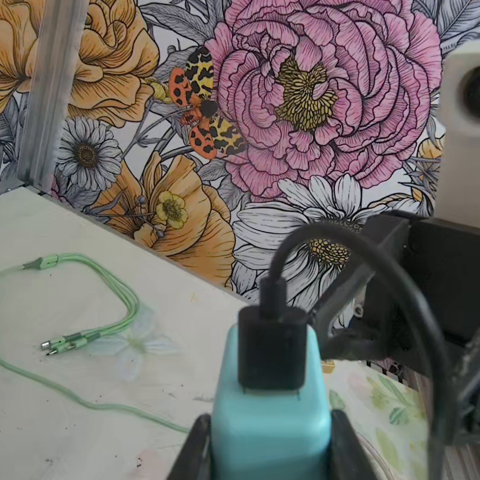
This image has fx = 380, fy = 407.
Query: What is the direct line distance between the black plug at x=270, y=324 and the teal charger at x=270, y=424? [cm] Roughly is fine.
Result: ~2 cm.
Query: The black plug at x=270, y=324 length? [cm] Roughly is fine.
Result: ~2 cm.
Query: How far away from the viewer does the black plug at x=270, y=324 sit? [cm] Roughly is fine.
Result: ~8 cm.
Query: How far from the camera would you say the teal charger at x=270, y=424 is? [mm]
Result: ~79 mm.
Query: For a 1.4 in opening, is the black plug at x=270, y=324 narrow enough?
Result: Yes.
